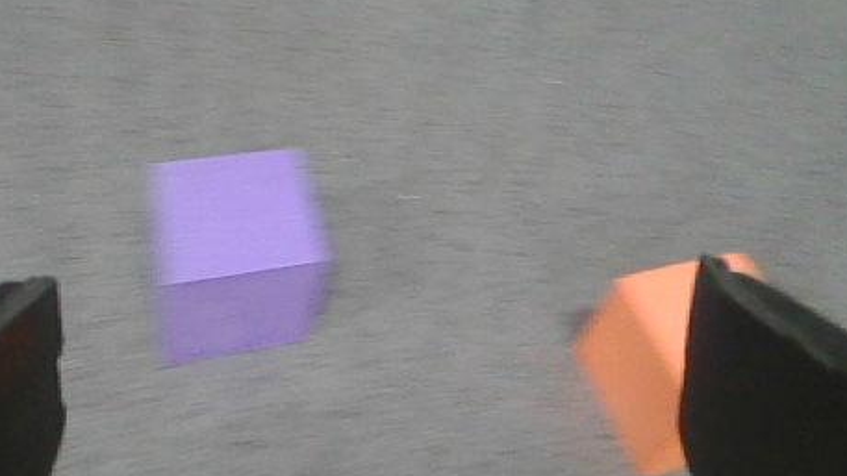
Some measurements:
What's the distance between the gripper's fingertips and the purple block located at [236, 250]? In centimetres, please. Answer: around 23.8 cm
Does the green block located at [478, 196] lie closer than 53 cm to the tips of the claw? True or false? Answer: not in frame
